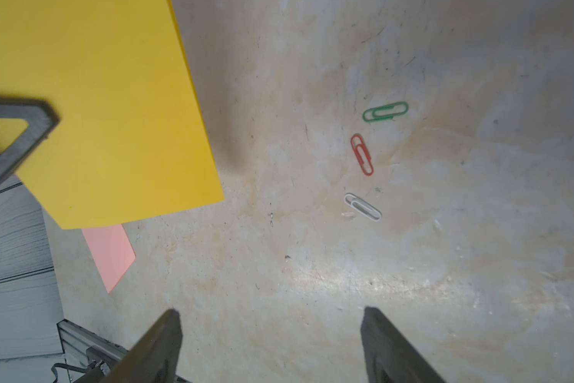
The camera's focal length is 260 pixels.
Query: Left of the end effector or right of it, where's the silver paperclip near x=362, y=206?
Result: Confirmed: right.
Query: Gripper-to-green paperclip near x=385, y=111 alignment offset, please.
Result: Roughly 71 mm to the right and 43 mm up.
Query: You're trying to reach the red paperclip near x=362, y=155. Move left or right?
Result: Pretty sure it's right.
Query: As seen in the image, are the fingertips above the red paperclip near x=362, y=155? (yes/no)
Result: No.
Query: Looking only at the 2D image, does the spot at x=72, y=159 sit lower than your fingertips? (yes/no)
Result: No.
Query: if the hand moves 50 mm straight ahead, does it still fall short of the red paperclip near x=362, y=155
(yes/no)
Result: Yes.
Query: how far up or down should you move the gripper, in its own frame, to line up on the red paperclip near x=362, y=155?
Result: Target offset 15 mm up.
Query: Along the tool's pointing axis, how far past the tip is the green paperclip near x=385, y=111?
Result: 102 mm from the fingertips.
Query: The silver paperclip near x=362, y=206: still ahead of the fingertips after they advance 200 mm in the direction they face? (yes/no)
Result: No.
